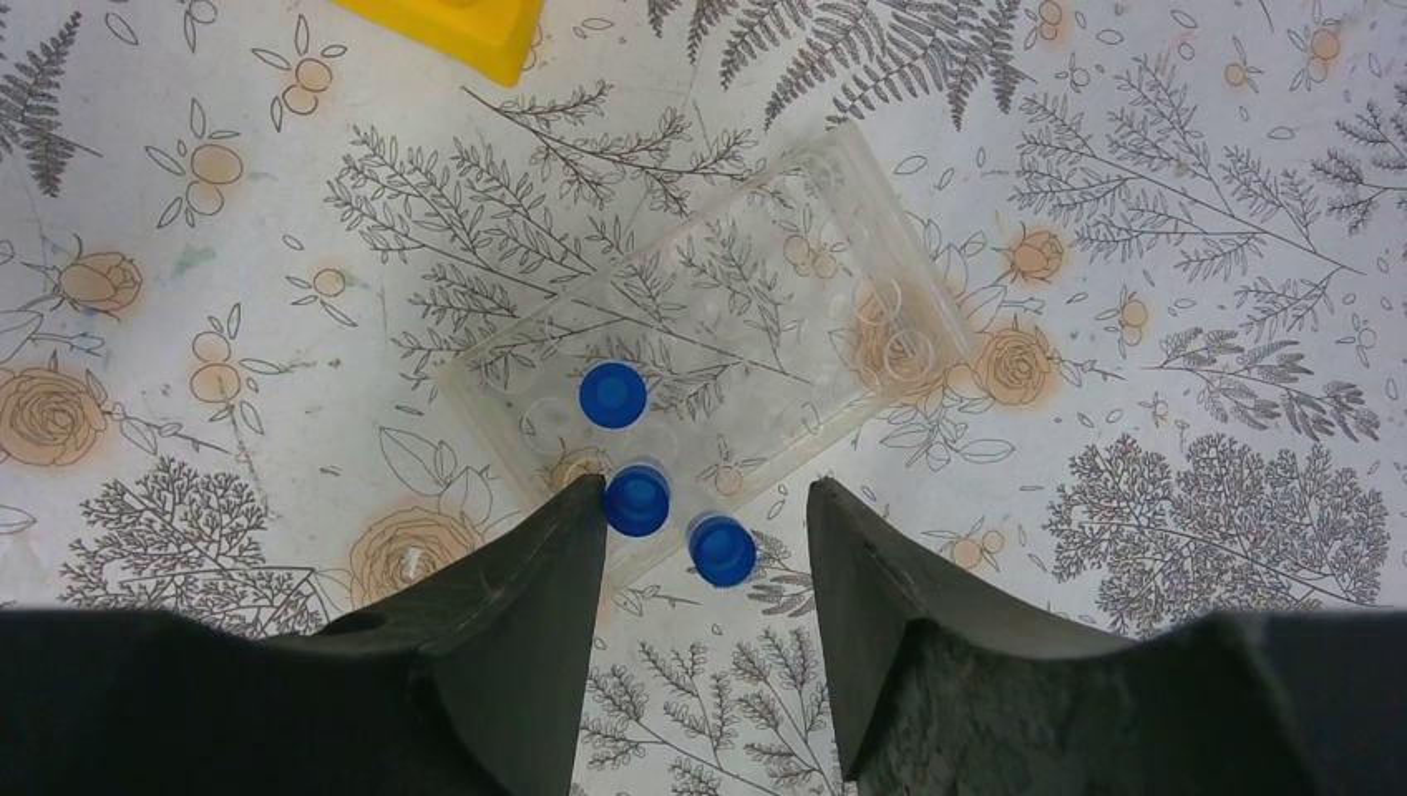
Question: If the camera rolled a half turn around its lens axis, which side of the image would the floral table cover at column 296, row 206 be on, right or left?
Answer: right

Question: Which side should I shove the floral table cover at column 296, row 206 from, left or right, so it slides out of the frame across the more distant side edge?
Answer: left

